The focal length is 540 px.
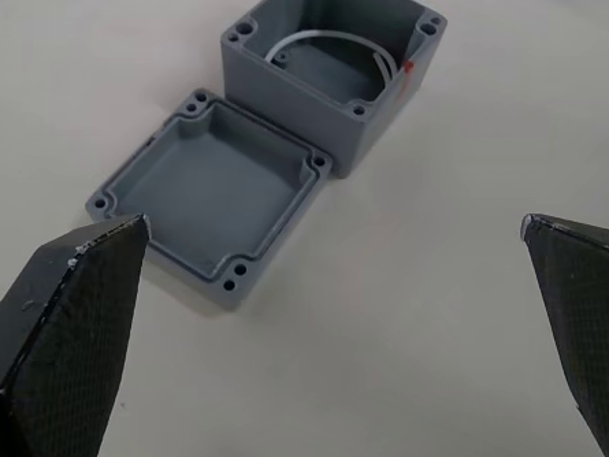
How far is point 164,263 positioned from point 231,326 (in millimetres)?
38

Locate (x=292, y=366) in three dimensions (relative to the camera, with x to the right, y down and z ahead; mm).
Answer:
(-4, 51, 202)

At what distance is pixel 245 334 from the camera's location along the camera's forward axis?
0.677 ft

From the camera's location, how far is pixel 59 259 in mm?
71

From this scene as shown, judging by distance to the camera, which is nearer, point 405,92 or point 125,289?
point 125,289

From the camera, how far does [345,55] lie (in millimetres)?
277

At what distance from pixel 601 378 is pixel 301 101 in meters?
0.169

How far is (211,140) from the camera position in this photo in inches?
9.77

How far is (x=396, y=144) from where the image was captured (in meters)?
0.256

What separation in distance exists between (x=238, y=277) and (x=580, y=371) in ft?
0.475

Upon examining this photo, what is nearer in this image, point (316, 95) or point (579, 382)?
point (579, 382)

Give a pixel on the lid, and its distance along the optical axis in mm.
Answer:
(211,196), 234 mm

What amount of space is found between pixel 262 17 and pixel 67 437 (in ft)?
0.687

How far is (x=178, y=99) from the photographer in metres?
0.254

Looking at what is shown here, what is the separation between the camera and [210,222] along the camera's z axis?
22.8 centimetres

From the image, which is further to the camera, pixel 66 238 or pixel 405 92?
pixel 405 92

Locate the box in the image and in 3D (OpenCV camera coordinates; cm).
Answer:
(331, 78), at (1.4, -7.6, 27.0)

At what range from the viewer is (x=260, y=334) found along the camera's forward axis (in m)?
0.207

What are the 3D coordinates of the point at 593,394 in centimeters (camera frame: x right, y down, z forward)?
(4.3, 2.5, 8.2)
